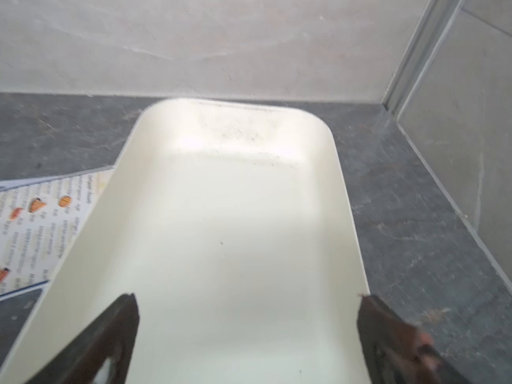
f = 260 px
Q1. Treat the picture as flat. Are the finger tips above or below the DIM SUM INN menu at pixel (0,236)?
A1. below

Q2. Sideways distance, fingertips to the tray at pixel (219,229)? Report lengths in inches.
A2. 1.6 in left

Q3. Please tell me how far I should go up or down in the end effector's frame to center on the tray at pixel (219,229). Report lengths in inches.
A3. 5.1 in down

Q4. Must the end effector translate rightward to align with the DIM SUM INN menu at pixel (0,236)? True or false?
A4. false

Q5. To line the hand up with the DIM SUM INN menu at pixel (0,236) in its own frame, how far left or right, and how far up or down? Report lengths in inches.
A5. 11.3 in left; 4.8 in down

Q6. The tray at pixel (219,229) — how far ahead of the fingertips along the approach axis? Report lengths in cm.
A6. 18.6 cm

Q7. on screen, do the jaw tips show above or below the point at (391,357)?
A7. above

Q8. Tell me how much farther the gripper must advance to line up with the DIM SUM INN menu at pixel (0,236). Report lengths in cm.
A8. 16.3 cm

